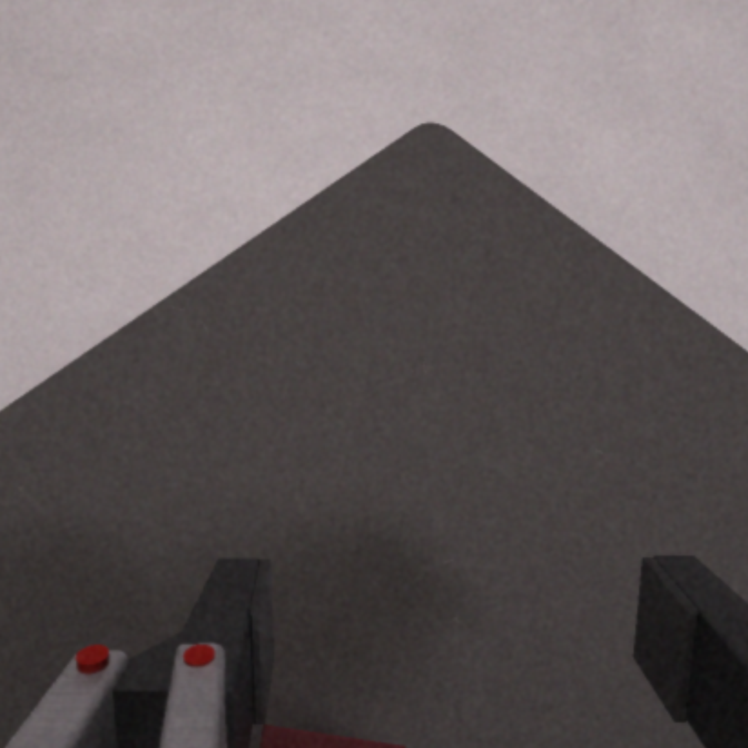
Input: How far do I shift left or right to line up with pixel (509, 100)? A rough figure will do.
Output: 38 mm to the right.
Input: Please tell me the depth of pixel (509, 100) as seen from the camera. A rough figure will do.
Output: 255 mm.
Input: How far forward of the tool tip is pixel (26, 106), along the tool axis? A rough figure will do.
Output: 120 mm.
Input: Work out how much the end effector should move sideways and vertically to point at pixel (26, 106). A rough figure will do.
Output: 122 mm to the left, 104 mm up.
